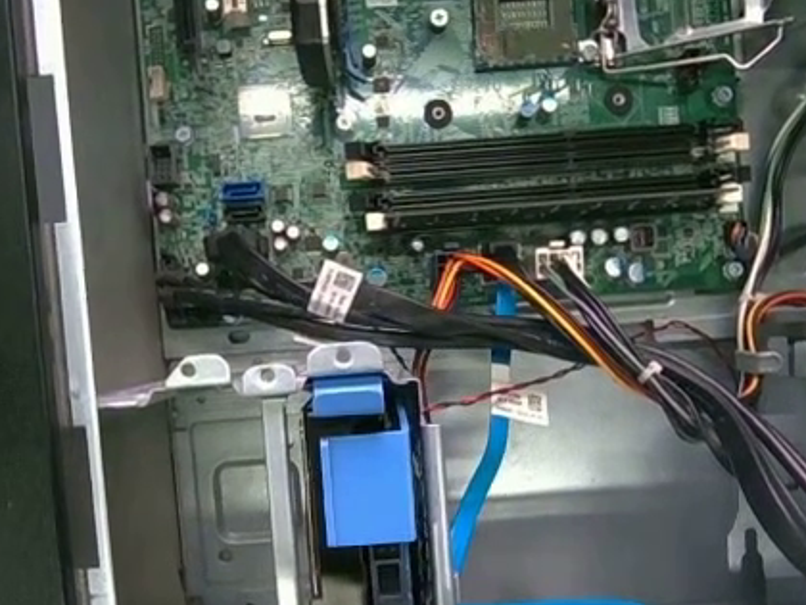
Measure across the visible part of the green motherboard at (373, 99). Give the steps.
Actual span ≈ 24.4 cm
Edges: (146, 99), (737, 99)
Apparent span = 737 - 146 = 591 px
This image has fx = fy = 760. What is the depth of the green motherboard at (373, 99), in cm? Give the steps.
Distance = focal length × actual span / apparent span = 760 × 24.4 / 591 = 31.4 cm
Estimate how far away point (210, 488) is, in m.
0.333
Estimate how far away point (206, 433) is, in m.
0.332
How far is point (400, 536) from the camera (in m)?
0.179
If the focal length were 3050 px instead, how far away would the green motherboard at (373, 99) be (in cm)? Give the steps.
Distance = focal length × actual span / apparent span = 3050 × 24.4 / 591 = 125.9 cm
